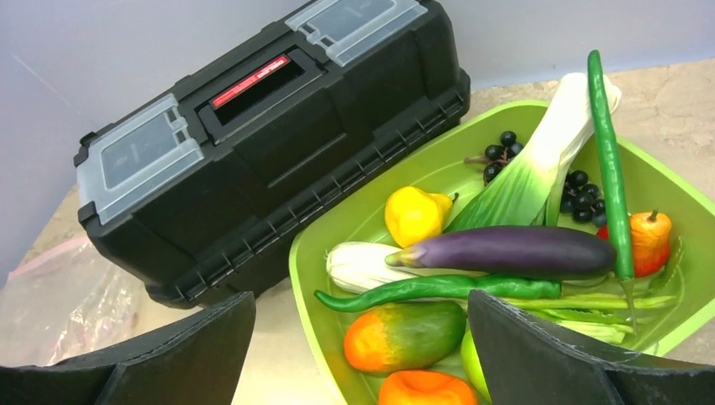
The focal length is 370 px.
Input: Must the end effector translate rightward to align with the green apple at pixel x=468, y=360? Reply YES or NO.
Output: YES
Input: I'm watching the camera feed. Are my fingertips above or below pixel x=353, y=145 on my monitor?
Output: The fingertips appear below pixel x=353, y=145 in the picture.
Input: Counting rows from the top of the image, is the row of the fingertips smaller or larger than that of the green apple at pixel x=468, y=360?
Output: The row number is smaller for the fingertips.
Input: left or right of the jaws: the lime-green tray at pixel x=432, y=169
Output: Pretty sure it's right.
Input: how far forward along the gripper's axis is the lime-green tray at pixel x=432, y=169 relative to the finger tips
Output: 27.6 centimetres more.
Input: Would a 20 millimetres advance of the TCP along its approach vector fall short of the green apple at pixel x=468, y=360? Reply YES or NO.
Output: YES
